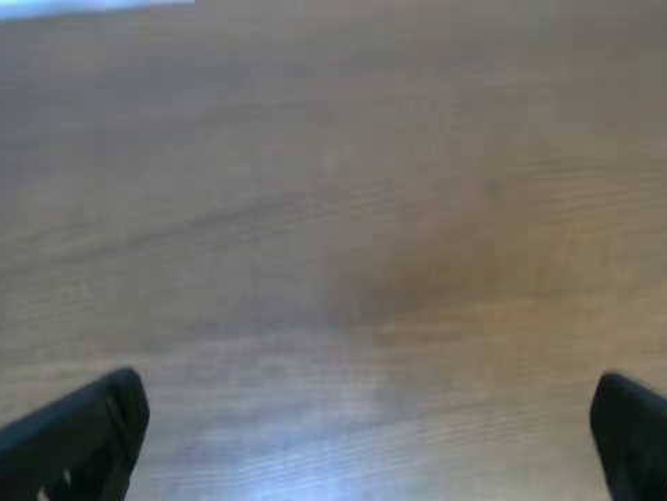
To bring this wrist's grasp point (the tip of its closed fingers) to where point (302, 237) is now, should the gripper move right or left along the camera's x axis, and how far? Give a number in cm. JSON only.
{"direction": "left", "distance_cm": 3.5}

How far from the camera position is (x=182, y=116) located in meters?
0.456

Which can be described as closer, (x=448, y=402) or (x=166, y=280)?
(x=448, y=402)

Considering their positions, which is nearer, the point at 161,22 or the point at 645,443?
the point at 645,443

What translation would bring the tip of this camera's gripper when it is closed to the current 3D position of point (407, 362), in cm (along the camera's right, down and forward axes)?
(5.1, 5.7, 25.5)

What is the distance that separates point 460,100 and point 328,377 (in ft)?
0.954

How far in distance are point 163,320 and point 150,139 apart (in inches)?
7.03

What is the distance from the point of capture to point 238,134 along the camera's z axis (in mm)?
444

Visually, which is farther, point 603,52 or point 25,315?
point 603,52

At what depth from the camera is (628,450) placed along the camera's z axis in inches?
3.11

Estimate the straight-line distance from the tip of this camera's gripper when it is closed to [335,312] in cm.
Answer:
27.6

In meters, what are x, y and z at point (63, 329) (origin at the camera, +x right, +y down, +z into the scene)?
(-0.219, 0.064, 0.387)

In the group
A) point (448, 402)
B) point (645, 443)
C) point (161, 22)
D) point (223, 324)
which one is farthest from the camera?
point (161, 22)

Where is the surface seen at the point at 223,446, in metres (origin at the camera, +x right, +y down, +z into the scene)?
(-0.081, 0.145, 0.341)

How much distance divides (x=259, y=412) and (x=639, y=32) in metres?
0.530

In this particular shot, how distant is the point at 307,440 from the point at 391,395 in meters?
0.070

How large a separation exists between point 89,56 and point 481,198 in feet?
1.386

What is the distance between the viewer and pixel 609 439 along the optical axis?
8.6 cm

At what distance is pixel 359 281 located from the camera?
38.2 cm

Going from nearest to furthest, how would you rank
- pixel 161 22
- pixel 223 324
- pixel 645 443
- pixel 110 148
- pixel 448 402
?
pixel 645 443, pixel 448 402, pixel 223 324, pixel 110 148, pixel 161 22

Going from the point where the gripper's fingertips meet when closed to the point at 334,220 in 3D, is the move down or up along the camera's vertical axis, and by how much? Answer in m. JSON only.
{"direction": "up", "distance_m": 0.058}

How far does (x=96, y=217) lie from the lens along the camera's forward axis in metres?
0.423

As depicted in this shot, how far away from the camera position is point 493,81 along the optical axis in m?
0.446

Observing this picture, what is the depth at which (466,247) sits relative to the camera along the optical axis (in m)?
0.386

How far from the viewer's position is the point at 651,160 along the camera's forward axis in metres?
0.402

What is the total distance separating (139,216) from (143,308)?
0.281 feet

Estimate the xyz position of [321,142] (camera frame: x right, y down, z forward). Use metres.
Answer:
(-0.010, -0.102, 0.434)
